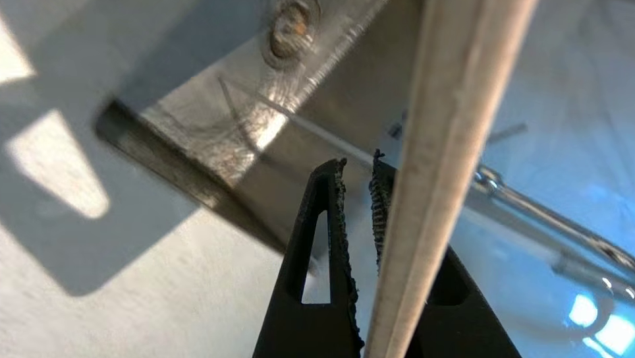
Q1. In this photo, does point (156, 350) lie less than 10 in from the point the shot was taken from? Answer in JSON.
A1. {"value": false}

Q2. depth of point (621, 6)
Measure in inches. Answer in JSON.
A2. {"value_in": 27.9}

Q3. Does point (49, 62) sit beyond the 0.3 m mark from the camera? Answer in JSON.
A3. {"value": false}

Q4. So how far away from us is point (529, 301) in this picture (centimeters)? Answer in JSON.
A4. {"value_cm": 57.5}

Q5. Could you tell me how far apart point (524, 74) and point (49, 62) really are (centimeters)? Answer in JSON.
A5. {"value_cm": 70.4}

